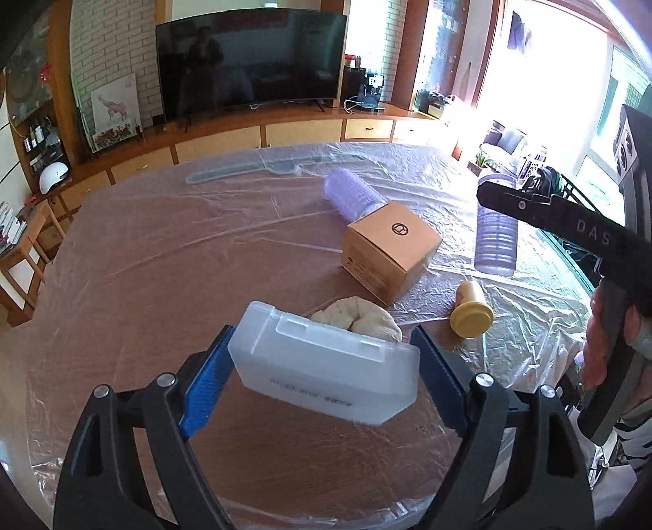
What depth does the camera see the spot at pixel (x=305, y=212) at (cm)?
25.7 centimetres
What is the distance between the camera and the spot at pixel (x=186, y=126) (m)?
1.234 metres
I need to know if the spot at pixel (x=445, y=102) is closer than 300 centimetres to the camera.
yes
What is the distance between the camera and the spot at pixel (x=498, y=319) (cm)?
18.9 centimetres
